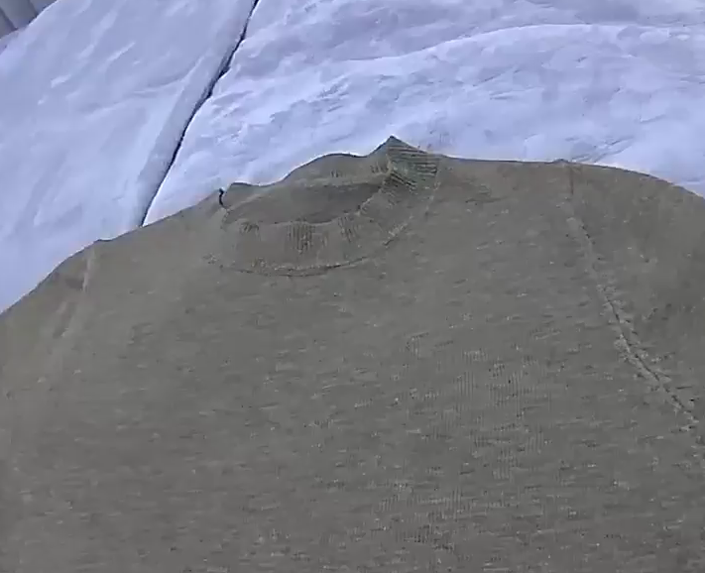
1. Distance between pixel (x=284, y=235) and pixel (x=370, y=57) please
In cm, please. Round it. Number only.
23
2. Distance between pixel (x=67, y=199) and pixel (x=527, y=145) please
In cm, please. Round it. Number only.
39
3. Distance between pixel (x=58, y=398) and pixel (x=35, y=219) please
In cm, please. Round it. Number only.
23
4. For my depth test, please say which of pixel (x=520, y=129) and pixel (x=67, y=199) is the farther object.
pixel (x=67, y=199)
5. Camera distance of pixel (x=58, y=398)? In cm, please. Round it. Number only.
35
